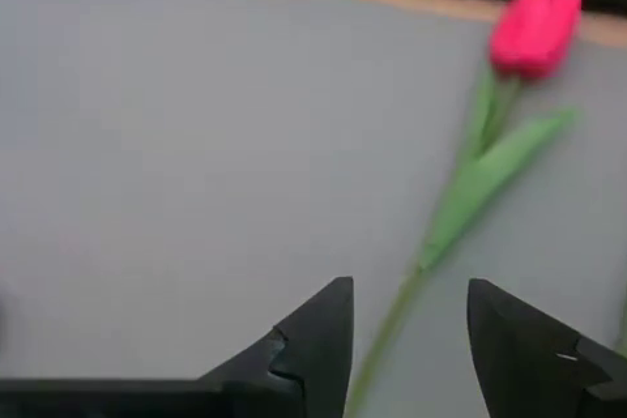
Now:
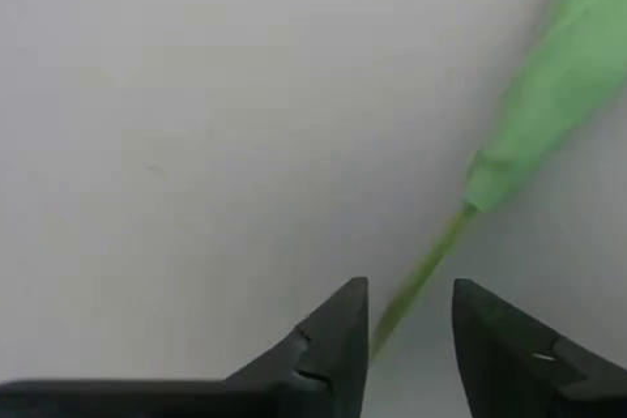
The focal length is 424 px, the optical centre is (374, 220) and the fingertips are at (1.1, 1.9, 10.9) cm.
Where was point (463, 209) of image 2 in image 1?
[415, 271]
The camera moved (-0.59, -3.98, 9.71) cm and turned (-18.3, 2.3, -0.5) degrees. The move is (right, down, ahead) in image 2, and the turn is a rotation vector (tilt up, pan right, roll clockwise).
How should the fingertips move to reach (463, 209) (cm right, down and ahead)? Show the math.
Match in image 1: (415, 271)
Lens distortion: small
Corrected for the turn = (415, 271) rotated by (18.3, -2.3, 0.5) degrees = (398, 135)
Shift in y = 135 - 209 = -74 px
Pixels from centre = 135 - 220 = -85 px
Depth = (focal length * move down - pixels from centre * move ahead) / shift = (424 * (-3.98) - (-85) * 9.71) / (-74) = (-1687.52 - (-825.35)) / (-74) = -862.17 / (-74) = 11.7 cm
Right of the camera = (x - centre x) * depth / focal length = (463 - 374) * 11.7 / 424 = 2.5 cm
Down from the camera = (y - centre y) * depth / focal length = (209 - 220) * 11.7 / 424 = -0.3 cm
Offset = (right, down, depth) - fingertips = (2.5, -0.3, 11.7) - (1.1, 1.9, 10.9) = (1.4, -2.2, 0.8) cm
Between the fingers? maybe
